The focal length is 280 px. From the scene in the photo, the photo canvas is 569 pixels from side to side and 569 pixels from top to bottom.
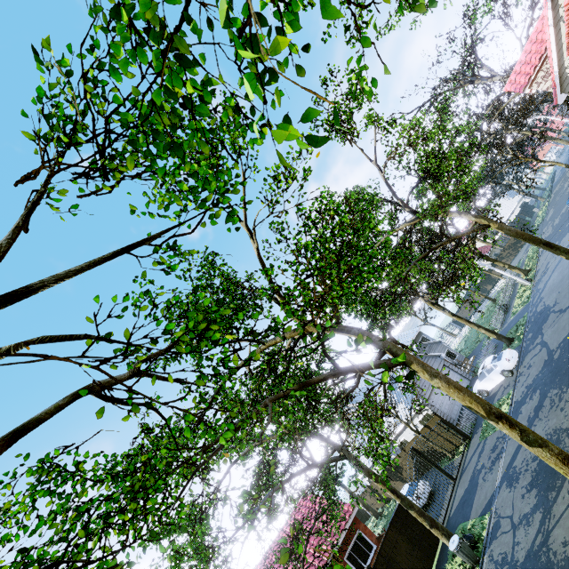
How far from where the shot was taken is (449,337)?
203 ft

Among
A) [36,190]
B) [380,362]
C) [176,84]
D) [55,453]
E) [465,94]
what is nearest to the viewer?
[176,84]

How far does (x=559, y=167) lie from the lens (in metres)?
63.2

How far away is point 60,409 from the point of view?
5062 millimetres

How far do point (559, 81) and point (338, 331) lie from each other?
20134 mm

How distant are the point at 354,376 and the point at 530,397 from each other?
1241cm

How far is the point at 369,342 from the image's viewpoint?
2.82 m

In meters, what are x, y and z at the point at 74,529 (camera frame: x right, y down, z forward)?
(-4.08, 4.76, 5.52)

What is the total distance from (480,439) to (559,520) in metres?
9.94

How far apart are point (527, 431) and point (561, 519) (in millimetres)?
5076

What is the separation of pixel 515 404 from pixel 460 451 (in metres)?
4.95

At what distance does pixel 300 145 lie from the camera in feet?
5.17

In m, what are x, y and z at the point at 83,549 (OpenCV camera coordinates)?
(-3.14, 4.14, 4.43)

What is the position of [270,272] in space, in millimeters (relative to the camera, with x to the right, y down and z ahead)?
(-321, -280, 6633)

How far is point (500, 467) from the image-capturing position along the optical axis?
1438 centimetres

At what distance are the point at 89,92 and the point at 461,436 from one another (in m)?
25.5

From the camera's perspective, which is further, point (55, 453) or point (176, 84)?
point (55, 453)

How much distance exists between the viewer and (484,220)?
16.0 m

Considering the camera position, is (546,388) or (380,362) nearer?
(380,362)

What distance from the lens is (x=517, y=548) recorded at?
1012 cm

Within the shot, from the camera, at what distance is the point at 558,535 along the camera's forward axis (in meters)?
8.87

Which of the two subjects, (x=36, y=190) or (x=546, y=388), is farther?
(x=546, y=388)

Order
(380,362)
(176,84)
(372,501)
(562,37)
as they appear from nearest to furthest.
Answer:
(176,84), (380,362), (562,37), (372,501)
